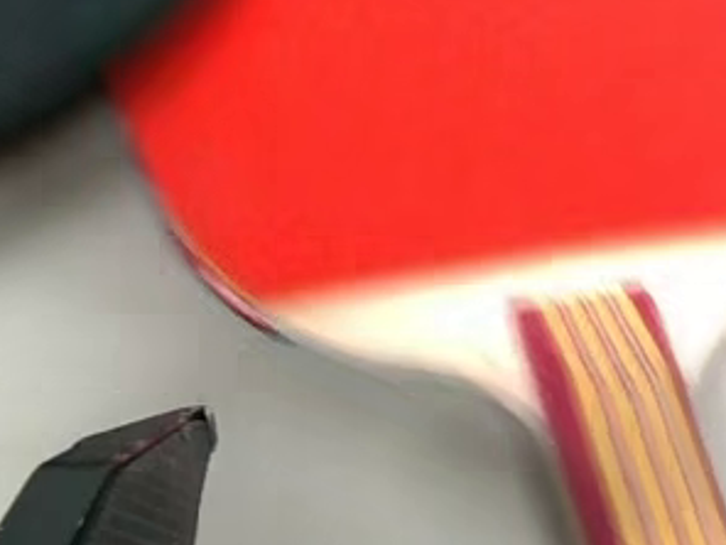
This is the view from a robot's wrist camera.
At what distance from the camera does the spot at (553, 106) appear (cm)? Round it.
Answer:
21 cm.
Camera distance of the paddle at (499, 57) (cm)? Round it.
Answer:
21 cm.
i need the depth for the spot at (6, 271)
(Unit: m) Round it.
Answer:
0.18 m.
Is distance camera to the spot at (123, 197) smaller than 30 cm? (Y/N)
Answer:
Y.
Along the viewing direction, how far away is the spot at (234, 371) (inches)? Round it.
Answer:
7 in.
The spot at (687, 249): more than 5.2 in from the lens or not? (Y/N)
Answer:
Y.
